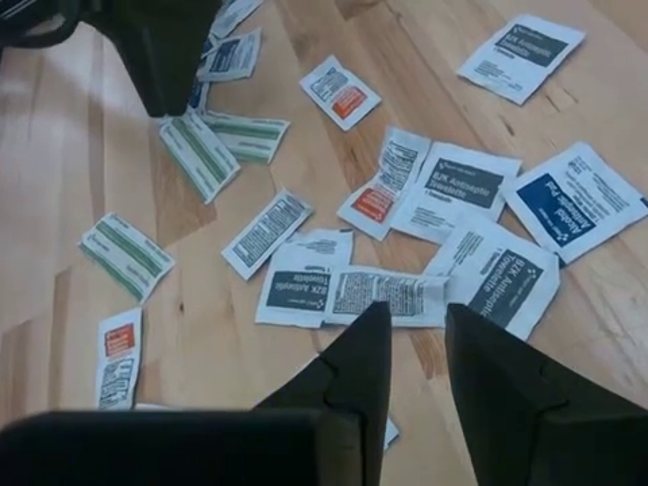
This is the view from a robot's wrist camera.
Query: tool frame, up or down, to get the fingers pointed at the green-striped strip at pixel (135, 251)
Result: down
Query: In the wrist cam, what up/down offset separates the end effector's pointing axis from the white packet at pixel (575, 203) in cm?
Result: up by 0.2
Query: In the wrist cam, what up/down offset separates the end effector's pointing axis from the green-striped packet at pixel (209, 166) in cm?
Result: up by 0.1
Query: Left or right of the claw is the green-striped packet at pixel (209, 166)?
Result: left
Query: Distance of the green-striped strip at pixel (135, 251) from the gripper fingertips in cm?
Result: 25.3
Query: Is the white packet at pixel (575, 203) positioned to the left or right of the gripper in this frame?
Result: right
